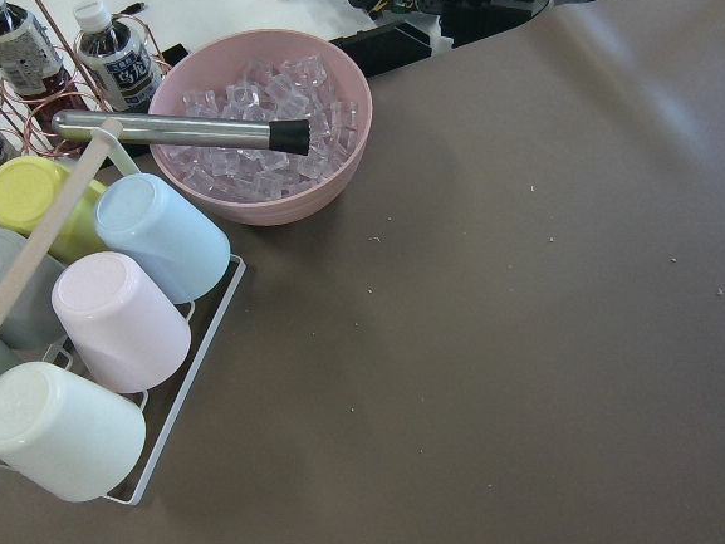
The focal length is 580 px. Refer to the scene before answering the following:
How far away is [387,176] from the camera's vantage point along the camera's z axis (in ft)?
1.964

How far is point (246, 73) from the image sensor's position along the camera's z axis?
1.889ft

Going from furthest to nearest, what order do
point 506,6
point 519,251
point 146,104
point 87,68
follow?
point 506,6
point 146,104
point 87,68
point 519,251

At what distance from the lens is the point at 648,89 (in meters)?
0.631

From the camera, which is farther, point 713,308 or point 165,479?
point 713,308

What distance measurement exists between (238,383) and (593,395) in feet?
1.003

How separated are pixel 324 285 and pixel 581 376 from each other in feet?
0.793

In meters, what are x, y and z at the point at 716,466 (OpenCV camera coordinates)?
(0.286, 0.157, 0.462)

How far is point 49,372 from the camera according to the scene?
0.353 metres

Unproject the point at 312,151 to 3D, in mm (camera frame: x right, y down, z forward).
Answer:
(-47, -113, 549)

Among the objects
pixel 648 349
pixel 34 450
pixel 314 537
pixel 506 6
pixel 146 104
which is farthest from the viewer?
pixel 506 6

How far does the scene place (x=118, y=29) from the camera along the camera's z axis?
58.8cm

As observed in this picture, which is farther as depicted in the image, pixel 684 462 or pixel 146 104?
pixel 146 104

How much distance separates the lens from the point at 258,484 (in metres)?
0.475

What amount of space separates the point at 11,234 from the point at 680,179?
23.18 inches

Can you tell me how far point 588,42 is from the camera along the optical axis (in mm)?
664

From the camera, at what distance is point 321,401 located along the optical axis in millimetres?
502

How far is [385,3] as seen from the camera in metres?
0.795

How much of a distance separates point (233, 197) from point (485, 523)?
1.140 ft

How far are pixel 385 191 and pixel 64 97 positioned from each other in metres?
0.392

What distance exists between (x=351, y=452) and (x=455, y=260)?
0.201m

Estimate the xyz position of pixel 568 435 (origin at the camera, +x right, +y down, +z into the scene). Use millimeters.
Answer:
(170, 135, 479)

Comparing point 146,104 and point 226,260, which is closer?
point 226,260
